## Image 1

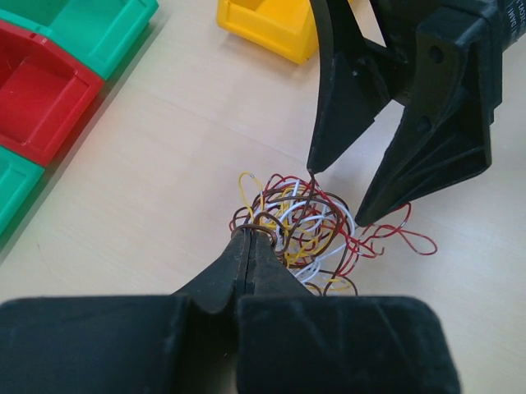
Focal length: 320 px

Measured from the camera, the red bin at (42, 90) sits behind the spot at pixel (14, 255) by 60 mm.
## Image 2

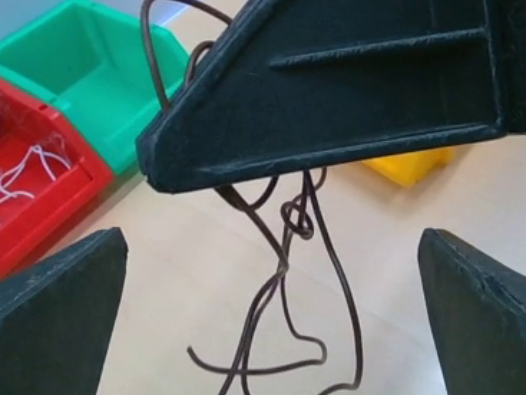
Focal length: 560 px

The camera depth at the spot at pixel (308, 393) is 348 mm.
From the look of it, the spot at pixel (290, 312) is 385 mm from the camera.
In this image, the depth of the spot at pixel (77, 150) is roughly 448 mm.
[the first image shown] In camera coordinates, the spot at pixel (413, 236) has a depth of 294 mm.
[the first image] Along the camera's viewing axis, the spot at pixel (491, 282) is 273 mm out.
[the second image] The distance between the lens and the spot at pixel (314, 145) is 125 mm.
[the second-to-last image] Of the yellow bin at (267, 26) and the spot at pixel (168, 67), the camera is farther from the spot at pixel (168, 67).
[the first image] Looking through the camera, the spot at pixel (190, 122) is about 371 mm away.
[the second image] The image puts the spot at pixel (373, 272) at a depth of 393 mm.
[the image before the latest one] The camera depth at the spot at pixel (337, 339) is 31 mm.
